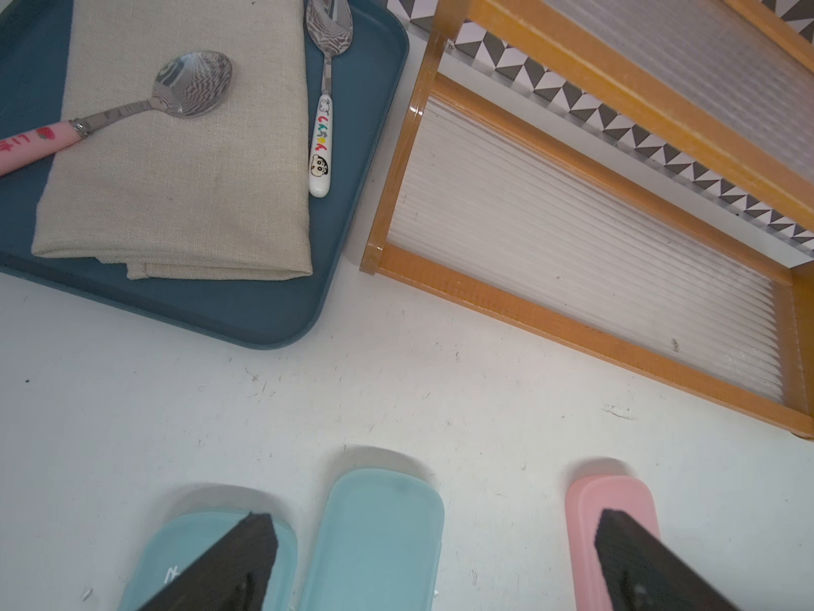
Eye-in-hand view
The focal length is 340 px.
gripper approach distance the pink case near (598,493) ... 13.3 cm
required fingertip move to reach the dark blue tray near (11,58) ... left: 27.6 cm, up: 13.5 cm and forward: 22.3 cm
range to the cloth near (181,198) from gripper tips ... 24.0 cm
